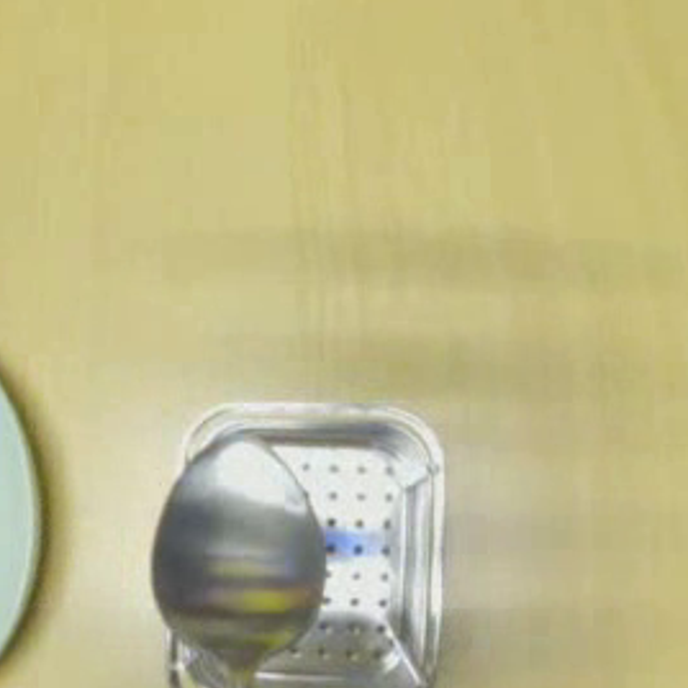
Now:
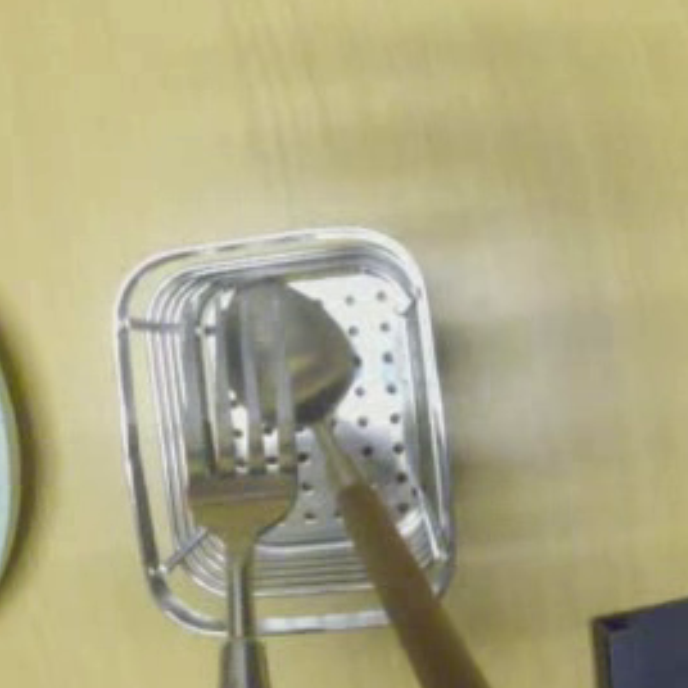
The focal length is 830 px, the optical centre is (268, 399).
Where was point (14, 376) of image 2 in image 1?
[45, 484]
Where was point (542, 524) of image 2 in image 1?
[496, 686]
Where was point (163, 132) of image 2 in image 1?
[222, 292]
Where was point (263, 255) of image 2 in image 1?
[298, 419]
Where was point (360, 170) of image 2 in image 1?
[389, 357]
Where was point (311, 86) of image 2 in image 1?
[360, 273]
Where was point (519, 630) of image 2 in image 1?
out of view
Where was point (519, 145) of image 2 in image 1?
[529, 350]
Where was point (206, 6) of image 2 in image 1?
[283, 184]
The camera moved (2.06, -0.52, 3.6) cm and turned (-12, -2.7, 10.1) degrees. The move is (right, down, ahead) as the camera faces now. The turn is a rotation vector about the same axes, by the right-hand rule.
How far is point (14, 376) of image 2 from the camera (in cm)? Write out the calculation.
Match in image 1: (45, 484)
Lens distortion: too large to triangulate
Estimated depth ≈ 30.0 cm
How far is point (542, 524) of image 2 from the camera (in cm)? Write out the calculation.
Match in image 1: (496, 686)
Lens distortion: too large to triangulate
Estimated depth ≈ 27.2 cm
